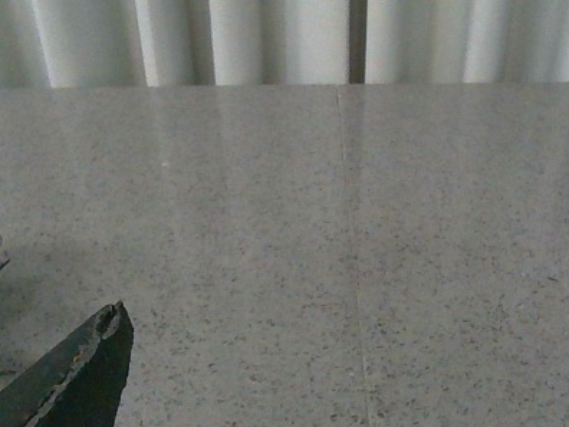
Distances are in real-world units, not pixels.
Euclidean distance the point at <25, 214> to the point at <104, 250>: 8.7 cm
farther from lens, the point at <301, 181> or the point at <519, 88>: the point at <519, 88>
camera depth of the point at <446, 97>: 61.6 cm
